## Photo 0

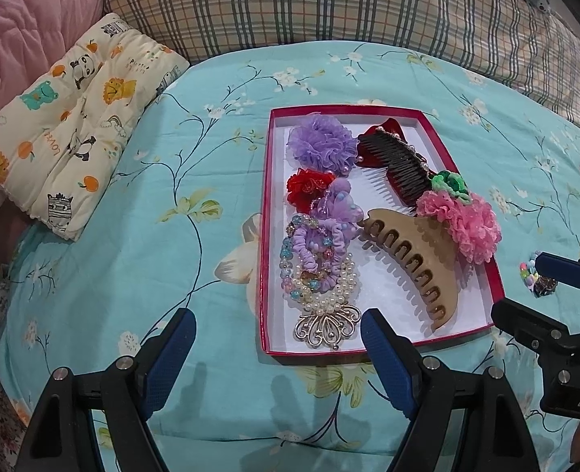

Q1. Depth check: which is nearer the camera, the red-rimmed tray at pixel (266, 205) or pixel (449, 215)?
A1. pixel (449, 215)

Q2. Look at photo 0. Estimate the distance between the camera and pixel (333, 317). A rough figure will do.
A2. 7 inches

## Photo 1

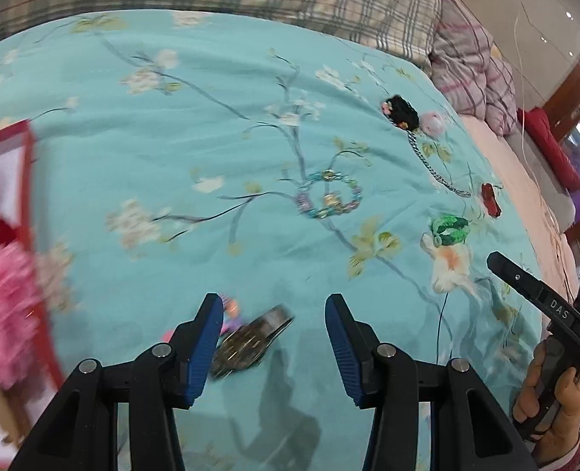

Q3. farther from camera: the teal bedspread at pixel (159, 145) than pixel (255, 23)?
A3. no

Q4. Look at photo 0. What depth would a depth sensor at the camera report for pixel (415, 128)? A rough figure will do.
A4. 12 inches

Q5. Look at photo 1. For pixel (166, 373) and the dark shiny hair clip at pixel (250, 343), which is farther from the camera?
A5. the dark shiny hair clip at pixel (250, 343)

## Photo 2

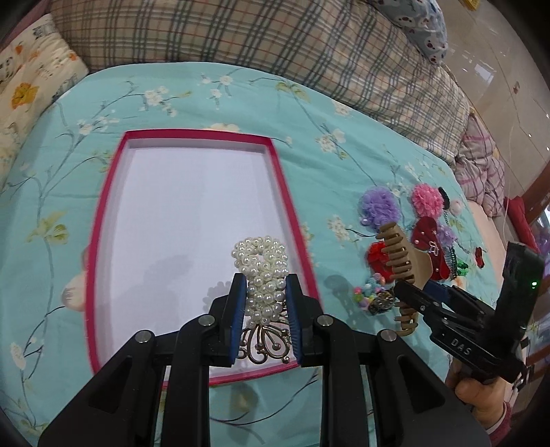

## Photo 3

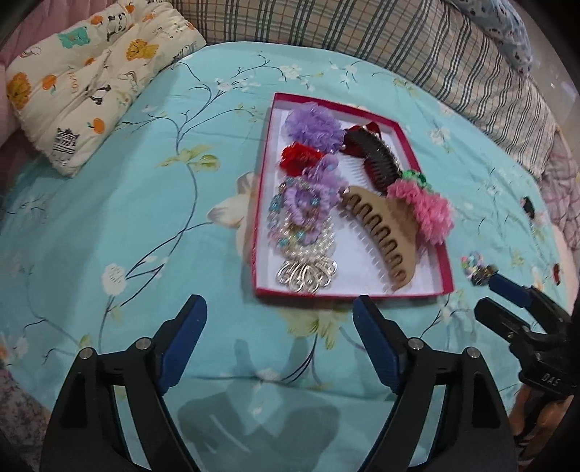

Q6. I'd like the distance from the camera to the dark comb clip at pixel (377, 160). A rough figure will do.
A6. 10 inches

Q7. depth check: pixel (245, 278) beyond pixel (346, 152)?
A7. no

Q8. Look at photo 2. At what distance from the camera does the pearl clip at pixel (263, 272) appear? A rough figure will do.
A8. 5 inches

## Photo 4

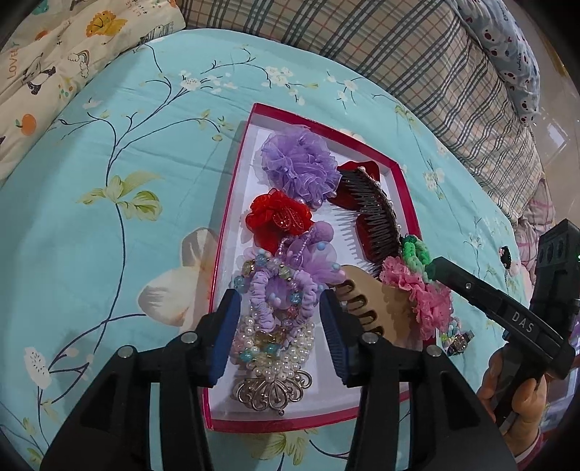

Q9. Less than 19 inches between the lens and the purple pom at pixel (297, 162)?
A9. yes

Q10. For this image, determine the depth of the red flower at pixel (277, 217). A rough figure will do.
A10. 6 inches

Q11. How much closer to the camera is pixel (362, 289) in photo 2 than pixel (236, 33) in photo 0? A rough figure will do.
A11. 5 inches

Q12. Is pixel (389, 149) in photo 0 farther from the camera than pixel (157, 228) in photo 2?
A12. yes

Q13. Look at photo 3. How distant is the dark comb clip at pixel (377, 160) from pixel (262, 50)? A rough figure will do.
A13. 14 inches

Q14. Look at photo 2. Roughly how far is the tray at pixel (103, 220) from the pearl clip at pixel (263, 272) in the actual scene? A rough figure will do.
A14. 7 inches

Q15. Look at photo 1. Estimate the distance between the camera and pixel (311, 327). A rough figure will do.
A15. 8 inches

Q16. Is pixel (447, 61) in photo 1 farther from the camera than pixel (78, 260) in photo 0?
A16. yes

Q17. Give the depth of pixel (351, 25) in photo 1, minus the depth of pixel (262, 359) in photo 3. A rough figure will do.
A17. 11 inches

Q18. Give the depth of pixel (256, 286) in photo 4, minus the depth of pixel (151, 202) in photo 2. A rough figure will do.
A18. -3 inches

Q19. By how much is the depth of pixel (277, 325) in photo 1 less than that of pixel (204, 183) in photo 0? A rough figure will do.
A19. 4 inches

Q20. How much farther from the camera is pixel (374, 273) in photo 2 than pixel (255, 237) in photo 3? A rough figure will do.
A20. 4 inches

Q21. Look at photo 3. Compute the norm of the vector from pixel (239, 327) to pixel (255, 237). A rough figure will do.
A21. 3 inches

